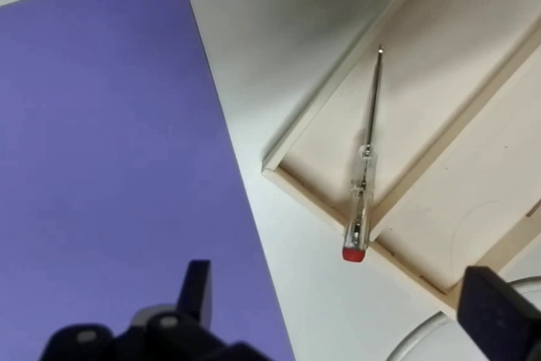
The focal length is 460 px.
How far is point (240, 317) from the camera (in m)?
0.374
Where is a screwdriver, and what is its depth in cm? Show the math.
Position in the image: (363, 183)
Edge pixels: (353, 262), (380, 45)
Size in pixels = sqrt((380 - 353)^2 + (262 - 45)^2) = 219 px
True size ≈ 14.3 cm
Depth = focal length * true size / size in pixels = 460 * 14.3 / 219 = 30.0 cm
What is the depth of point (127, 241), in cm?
35.2
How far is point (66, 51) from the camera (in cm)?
30.6
